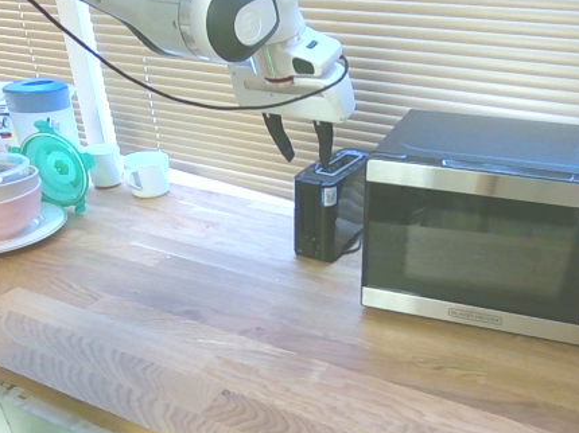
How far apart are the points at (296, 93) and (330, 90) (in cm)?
6.1
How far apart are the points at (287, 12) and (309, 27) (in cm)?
5.8
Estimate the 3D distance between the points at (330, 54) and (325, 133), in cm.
13.0
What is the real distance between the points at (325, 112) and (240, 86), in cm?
14.5
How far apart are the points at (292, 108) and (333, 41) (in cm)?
11.6
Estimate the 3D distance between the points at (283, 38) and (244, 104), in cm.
16.1
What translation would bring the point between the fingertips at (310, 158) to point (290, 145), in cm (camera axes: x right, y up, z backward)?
-3.4, 2.2, -1.0
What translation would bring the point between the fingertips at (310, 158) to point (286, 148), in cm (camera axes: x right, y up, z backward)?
-4.0, 1.6, -0.2
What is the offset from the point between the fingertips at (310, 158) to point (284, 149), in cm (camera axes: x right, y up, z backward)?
-4.2, 1.3, 0.1
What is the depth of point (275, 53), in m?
0.69
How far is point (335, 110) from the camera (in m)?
0.74
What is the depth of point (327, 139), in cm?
80.3
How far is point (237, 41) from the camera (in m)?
0.60
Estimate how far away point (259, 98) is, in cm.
79.8
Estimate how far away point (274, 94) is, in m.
0.78
